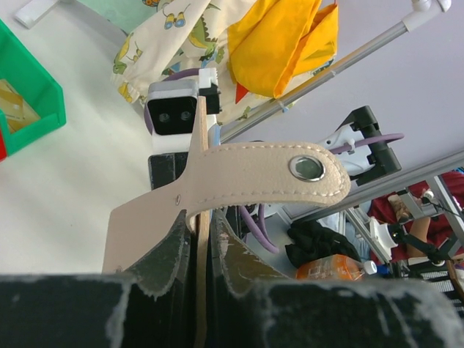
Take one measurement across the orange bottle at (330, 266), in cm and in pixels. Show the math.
Actual span ≈ 18.7 cm
Edges: (301, 266), (375, 268)
Span in the image = √((375 - 301)² + (268 - 266)²) = 74 px
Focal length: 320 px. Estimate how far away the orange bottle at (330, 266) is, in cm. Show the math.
Distance = focal length × actual span / span in the image = 320 × 18.7 / 74 = 80.9 cm
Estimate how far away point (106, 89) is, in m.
0.686
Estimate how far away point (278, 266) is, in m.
0.860
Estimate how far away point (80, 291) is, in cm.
3.3
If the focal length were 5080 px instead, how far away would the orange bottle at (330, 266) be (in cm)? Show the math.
Distance = focal length × actual span / span in the image = 5080 × 18.7 / 74 = 1283.7 cm
